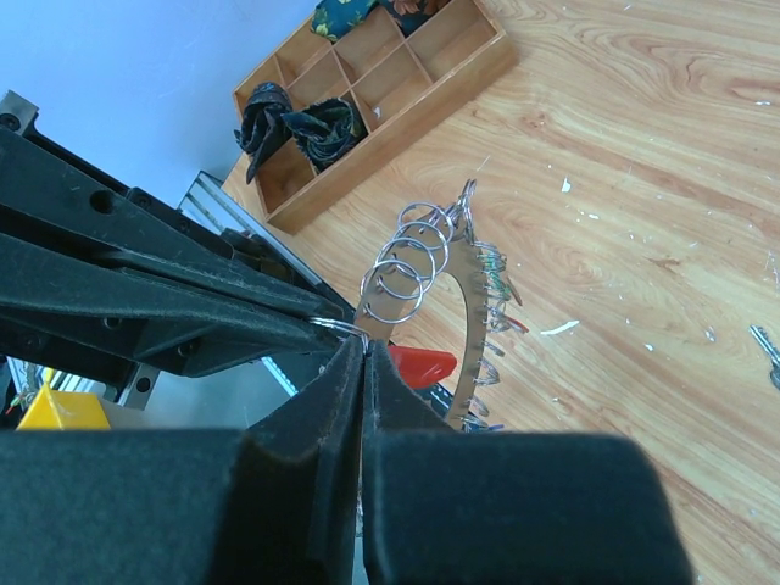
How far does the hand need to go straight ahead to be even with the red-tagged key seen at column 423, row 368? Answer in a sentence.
Ignoring sideways offset, the red-tagged key seen at column 423, row 368 is ahead of the fingertips along the tool axis by 0.012 meters.
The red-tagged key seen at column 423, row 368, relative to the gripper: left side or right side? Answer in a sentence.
To grasp the red-tagged key seen at column 423, row 368, the jaws have to slide right.
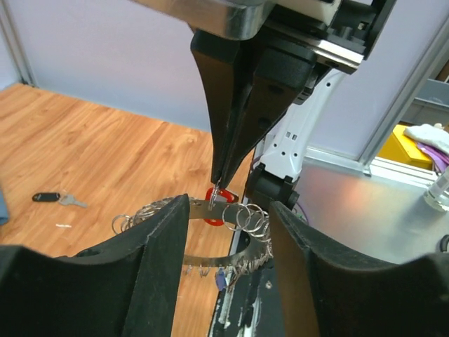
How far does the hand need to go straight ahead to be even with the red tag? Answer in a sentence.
Ignoring sideways offset, the red tag is ahead of the fingertips along the tool axis by 0.041 meters.
